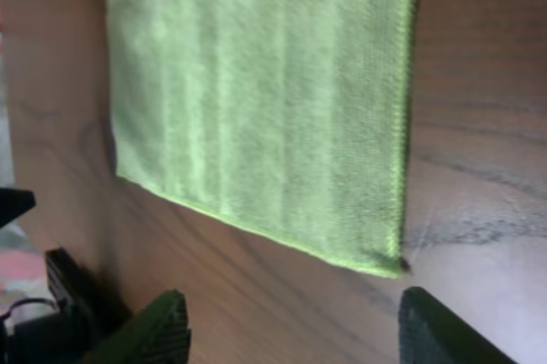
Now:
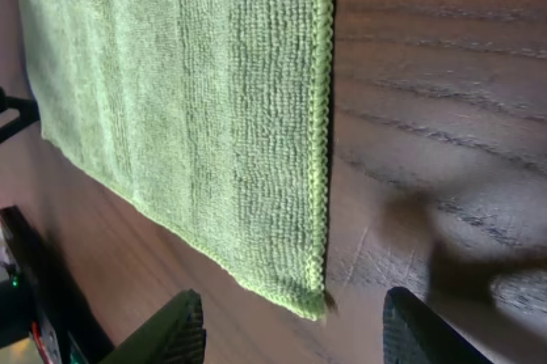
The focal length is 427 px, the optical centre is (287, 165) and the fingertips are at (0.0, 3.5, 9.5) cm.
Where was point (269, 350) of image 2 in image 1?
[347, 320]
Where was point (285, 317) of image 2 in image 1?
[362, 288]
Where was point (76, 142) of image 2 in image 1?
[160, 174]
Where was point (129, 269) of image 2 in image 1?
[201, 283]
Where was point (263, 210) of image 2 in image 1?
[354, 197]
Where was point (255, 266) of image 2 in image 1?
[346, 241]
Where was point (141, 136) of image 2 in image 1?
[235, 159]
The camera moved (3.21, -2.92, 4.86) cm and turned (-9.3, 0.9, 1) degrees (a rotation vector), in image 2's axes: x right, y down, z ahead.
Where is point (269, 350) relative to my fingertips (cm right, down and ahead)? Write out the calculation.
Match in image 1: (347, 320)
Lens distortion: small
Corrected for the turn = (347, 320) rotated by (9.3, -0.9, -1) degrees = (340, 244)
Parallax in y = 244 - 350 = -106 px
Pixels from centre = 244 - 165 = 79 px
Depth = (focal length * move down - pixels from centre * move ahead) / parallax = (427 * (-2.92) - 79 * 4.86) / (-106) = (-1246.84 - 383.94) / (-106) = -1630.78 / (-106) = 15.4 cm
Right of the camera = (x - centre x) * depth / focal length = (269 - 287) * 15.4 / 427 = -0.6 cm
Down from the camera = (y - centre y) * depth / focal length = (350 - 165) * 15.4 / 427 = 6.7 cm
Offset = (right, down, depth) - fingertips = (-0.6, 6.7, 15.4) - (0.0, 3.5, 9.5) = (-0.6, 3.2, 5.9) cm
If I closed now, would that point be between the fingertips? no
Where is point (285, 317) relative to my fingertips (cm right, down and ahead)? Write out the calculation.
Match in image 1: (362, 288)
Lens distortion: small
Corrected for the turn = (362, 288) rotated by (9.3, -0.9, -1) degrees = (354, 214)
Parallax in y = 214 - 317 = -103 px
Pixels from centre = 214 - 165 = 49 px
Depth = (focal length * move down - pixels from centre * move ahead) / parallax = (427 * (-2.92) - 49 * 4.86) / (-103) = (-1246.84 - 238.14) / (-103) = -1484.98 / (-103) = 14.4 cm
Right of the camera = (x - centre x) * depth / focal length = (285 - 287) * 14.4 / 427 = -0.1 cm
Down from the camera = (y - centre y) * depth / focal length = (317 - 165) * 14.4 / 427 = 5.1 cm
Offset = (right, down, depth) - fingertips = (-0.1, 5.1, 14.4) - (0.0, 3.5, 9.5) = (-0.1, 1.6, 4.9) cm
If I closed now, would that point be between the fingertips? no
